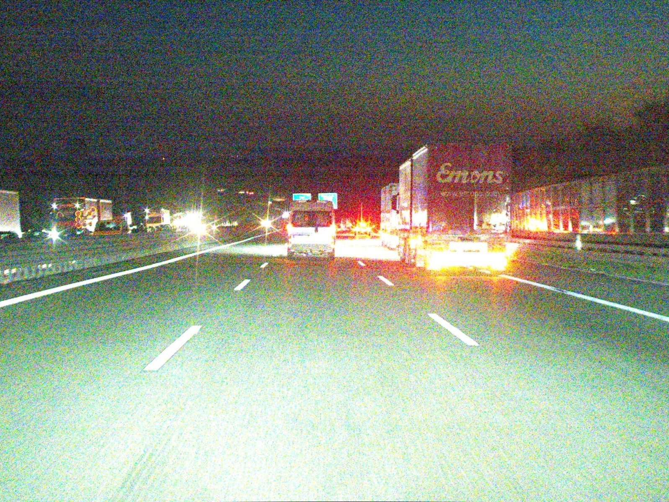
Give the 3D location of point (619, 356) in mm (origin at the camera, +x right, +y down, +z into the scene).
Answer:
(3428, 1254, 17207)

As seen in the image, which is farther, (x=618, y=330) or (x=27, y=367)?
(x=618, y=330)

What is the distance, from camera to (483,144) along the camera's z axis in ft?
138

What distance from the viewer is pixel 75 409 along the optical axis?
11750 millimetres

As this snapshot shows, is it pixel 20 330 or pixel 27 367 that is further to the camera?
pixel 20 330

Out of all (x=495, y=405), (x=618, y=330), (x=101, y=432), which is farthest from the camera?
(x=618, y=330)

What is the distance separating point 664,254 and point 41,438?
33569mm

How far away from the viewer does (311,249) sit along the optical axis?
58.6m

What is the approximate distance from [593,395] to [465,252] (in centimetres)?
2952

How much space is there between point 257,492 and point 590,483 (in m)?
2.05

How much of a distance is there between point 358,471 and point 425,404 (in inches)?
133

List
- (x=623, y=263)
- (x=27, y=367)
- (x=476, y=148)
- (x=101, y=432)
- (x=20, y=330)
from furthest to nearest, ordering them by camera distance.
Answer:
(x=623, y=263), (x=476, y=148), (x=20, y=330), (x=27, y=367), (x=101, y=432)

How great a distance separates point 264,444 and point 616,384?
524 centimetres

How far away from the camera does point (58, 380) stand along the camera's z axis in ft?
45.4

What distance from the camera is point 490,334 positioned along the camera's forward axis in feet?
67.1

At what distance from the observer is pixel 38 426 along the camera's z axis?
10947 millimetres

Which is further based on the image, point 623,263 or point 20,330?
point 623,263

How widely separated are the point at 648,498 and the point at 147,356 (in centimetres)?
908

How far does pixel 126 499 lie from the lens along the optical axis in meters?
8.05

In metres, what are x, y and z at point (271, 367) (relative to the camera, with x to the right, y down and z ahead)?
(-0.68, 1.25, 15.45)

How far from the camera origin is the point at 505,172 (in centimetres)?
4210

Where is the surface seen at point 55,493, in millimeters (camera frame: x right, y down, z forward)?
(-1586, 1367, 8163)

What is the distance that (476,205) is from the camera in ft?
138
